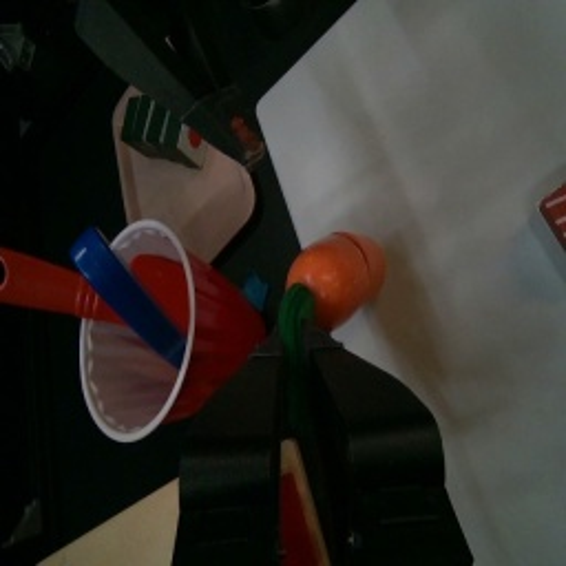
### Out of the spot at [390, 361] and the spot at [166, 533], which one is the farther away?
The spot at [390, 361]

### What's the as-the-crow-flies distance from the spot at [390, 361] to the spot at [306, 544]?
4.2 inches

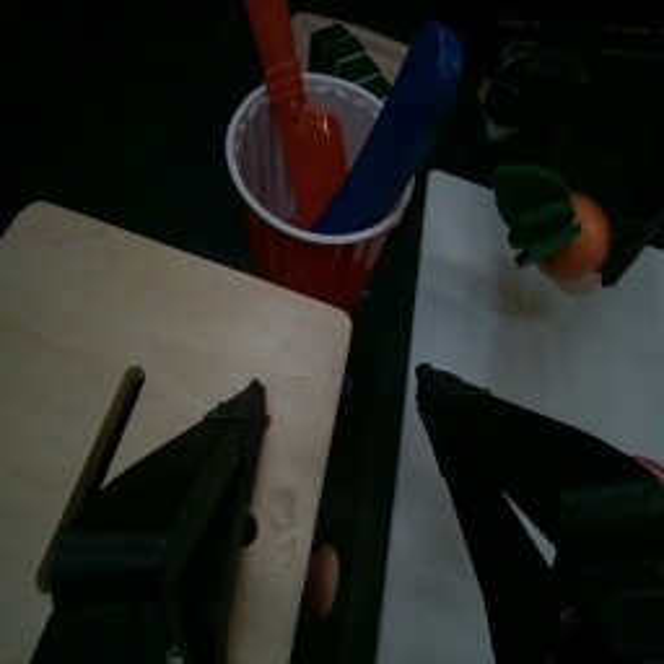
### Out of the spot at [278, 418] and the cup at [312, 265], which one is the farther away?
The cup at [312, 265]

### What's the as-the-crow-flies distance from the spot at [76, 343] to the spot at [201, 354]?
1.8 inches

